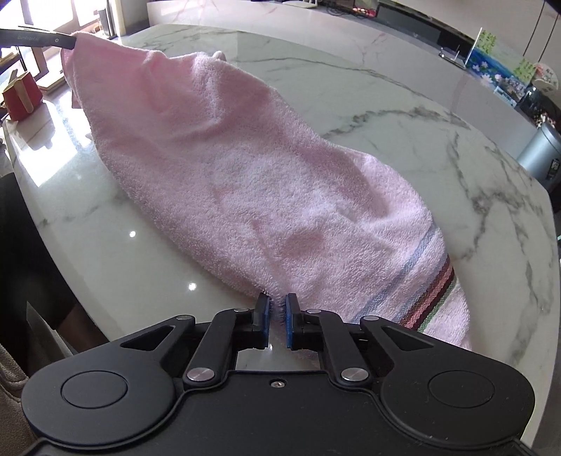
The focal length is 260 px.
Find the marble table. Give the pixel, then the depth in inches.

<403, 116>, 12.8 inches

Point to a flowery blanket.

Not in this picture

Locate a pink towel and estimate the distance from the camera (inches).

<245, 168>, 8.6 inches

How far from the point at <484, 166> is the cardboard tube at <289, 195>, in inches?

Not in the image

